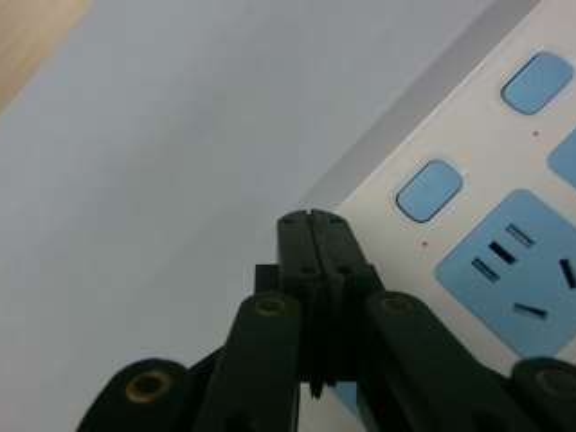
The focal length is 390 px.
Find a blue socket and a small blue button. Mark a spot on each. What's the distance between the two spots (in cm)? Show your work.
Blue socket: pixel (533, 270), depth ≈ 10.1 cm
Small blue button: pixel (429, 189), depth ≈ 11.1 cm
Gap across the image ≈ 3.2 cm
Depth gap = 11.1 − 10.1 = 1.0 cm
Total distance = √(gap across the image² + depth gap²) = √(3.2² + 1.0²) = 3.4 cm
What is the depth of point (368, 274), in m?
0.079
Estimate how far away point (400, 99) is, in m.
0.148
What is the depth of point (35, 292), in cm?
17.6
